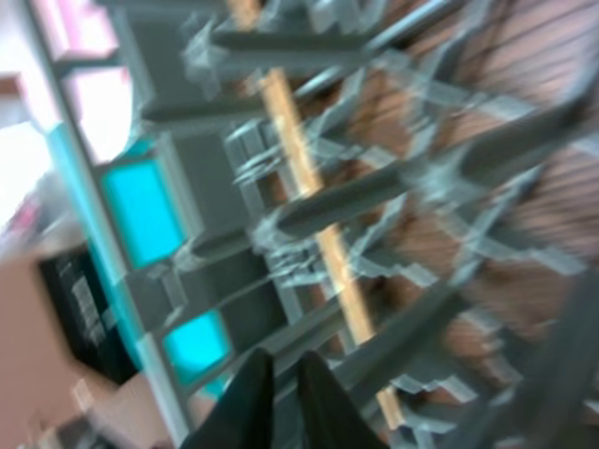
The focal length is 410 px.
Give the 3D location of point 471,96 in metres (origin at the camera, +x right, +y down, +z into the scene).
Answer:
(0.062, -0.047, 0.149)

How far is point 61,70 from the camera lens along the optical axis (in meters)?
0.18

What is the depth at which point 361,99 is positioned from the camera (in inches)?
6.96

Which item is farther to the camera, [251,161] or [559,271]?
[251,161]

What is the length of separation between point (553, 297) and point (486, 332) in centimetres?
3.2

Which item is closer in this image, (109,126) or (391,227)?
(391,227)

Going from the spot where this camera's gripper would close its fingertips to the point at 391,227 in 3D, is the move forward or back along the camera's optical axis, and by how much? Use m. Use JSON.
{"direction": "forward", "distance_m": 0.092}

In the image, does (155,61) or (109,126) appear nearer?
(155,61)

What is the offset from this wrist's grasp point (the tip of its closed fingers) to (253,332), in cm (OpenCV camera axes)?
(-2.1, 2.5, 12.8)

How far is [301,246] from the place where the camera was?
0.22 metres

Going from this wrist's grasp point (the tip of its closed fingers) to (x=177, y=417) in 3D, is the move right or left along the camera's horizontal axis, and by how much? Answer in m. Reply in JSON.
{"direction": "left", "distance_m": 0.053}

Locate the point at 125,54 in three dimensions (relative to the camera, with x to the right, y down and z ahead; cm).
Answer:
(-8.8, -8.6, 20.0)

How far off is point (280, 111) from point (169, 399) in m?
0.14

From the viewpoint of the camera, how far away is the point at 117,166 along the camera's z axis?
190 mm

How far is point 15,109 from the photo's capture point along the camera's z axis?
18.31 inches

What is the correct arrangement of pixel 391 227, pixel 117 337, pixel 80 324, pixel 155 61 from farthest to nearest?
1. pixel 80 324
2. pixel 117 337
3. pixel 155 61
4. pixel 391 227

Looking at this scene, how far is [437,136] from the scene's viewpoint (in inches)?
6.41

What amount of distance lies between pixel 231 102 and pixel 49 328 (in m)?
0.95

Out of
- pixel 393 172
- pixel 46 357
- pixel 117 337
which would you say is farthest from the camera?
pixel 46 357

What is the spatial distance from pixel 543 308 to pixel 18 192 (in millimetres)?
626

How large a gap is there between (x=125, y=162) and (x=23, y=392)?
907 mm

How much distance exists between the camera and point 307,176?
7.24 inches

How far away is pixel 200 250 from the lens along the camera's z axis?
147mm

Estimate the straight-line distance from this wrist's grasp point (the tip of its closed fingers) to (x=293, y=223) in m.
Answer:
0.04

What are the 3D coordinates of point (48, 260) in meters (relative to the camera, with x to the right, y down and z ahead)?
(-0.417, 0.059, 0.651)

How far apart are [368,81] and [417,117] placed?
2.5 centimetres

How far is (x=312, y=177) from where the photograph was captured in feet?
0.61
